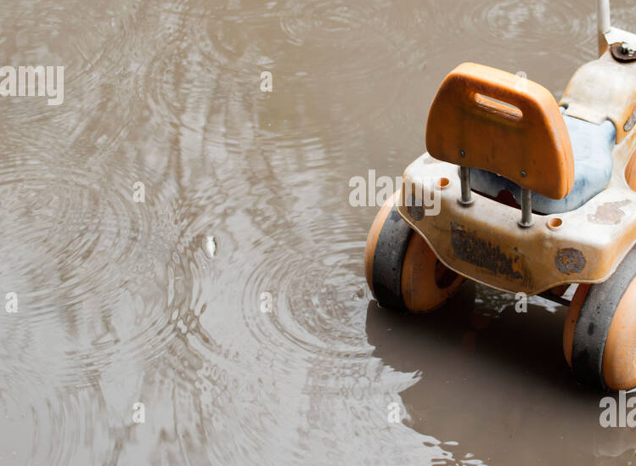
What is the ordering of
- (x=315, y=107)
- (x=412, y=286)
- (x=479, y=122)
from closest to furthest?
(x=479, y=122) → (x=412, y=286) → (x=315, y=107)

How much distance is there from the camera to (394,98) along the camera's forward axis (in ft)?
15.8

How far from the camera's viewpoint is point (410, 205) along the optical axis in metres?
3.56

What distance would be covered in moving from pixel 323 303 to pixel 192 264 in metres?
0.53

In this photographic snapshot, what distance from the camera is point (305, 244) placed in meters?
4.19

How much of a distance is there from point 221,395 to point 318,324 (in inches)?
17.3

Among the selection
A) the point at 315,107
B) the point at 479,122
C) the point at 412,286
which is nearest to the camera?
the point at 479,122

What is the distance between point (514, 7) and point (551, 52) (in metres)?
0.39

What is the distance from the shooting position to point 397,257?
12.1 feet

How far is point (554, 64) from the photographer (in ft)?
16.1

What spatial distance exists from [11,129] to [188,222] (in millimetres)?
1019

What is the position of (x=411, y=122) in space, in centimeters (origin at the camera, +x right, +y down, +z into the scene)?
(39, -47, 469)

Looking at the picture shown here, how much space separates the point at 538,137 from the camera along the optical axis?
10.1 feet

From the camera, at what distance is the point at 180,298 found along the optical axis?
13.2 feet

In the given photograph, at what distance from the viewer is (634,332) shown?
131 inches

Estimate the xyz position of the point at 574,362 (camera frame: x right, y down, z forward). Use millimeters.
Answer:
(801, 404, 3449)

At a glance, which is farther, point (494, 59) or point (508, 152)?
point (494, 59)

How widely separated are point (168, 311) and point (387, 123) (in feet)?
4.34

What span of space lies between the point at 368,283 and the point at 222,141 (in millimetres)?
1149

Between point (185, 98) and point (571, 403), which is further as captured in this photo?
point (185, 98)

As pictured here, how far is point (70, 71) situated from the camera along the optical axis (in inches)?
200

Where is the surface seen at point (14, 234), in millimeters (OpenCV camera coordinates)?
(-1143, 6, 4312)
